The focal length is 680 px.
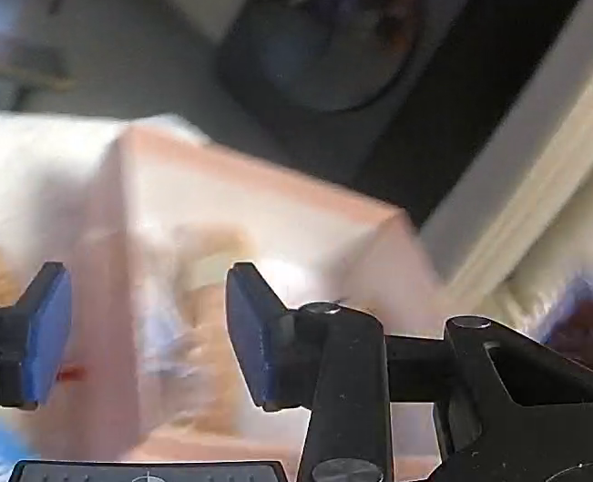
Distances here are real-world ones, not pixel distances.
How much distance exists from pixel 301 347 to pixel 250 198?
0.301m

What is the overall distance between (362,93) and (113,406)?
152.8 centimetres

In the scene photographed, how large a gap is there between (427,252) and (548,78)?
1.083 feet

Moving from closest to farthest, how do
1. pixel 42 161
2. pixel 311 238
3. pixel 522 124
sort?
pixel 42 161
pixel 311 238
pixel 522 124

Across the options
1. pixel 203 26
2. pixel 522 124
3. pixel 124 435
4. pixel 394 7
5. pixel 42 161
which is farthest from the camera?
pixel 203 26

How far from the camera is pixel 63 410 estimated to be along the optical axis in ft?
0.895

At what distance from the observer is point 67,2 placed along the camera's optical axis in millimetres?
1855

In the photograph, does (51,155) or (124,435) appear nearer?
(124,435)

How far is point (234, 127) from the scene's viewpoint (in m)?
1.822

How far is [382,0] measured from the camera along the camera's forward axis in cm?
163.4

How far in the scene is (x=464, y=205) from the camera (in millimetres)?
1037

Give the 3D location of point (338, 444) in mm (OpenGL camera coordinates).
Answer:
(5, -23, -74)

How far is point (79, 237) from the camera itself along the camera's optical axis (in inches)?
14.10

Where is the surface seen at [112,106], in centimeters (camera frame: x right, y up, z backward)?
(-44.0, 32.1, -157.8)

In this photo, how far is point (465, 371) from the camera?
0.089 metres

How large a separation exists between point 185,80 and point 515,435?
189.1 cm

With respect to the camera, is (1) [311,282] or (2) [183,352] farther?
(1) [311,282]

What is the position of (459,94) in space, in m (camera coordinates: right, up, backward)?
(0.383, 0.322, -1.527)

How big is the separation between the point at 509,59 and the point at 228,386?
4.269 feet

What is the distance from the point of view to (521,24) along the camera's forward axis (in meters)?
1.400

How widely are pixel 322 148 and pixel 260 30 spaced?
404mm

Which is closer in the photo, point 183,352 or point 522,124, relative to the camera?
point 183,352

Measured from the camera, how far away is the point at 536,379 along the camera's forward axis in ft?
0.299
